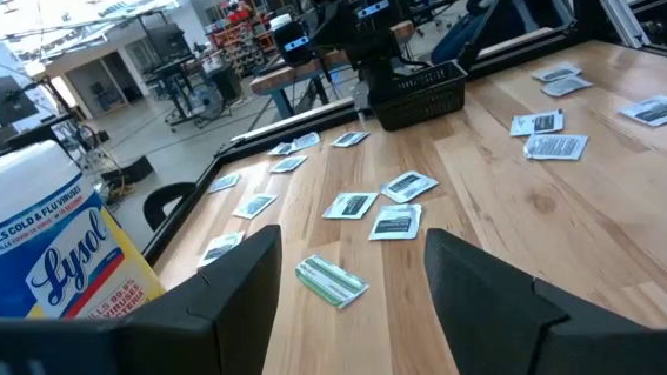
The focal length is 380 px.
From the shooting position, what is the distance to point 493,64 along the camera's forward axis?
0.75m

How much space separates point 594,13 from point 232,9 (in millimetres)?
4690

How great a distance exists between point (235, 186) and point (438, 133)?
0.36 m

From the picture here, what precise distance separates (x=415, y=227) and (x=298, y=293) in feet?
0.45

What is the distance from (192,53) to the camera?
4609mm

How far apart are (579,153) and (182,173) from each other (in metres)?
3.19

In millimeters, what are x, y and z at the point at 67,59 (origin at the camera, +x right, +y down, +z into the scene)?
(-3146, -1517, 4377)

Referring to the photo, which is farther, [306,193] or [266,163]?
[266,163]

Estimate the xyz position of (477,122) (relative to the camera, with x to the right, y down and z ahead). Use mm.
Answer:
(216, -98, 576)

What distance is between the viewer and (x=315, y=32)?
0.52 m

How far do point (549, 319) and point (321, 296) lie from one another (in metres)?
0.31

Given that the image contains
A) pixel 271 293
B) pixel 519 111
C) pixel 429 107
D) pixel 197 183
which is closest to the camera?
pixel 271 293

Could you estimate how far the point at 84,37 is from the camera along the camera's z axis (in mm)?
4416

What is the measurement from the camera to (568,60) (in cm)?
67.4

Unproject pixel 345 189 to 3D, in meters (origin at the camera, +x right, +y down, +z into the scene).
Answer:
(0.016, 0.003, 0.526)

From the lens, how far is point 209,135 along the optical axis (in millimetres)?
3946

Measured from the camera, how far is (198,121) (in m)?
4.67

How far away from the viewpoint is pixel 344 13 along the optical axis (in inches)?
20.64

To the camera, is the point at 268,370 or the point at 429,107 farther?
the point at 429,107

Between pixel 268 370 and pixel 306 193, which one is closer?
pixel 268 370

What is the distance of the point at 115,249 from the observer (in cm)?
36.3

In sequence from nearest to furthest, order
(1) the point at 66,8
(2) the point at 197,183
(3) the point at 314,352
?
(3) the point at 314,352
(2) the point at 197,183
(1) the point at 66,8

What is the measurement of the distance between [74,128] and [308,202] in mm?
4250
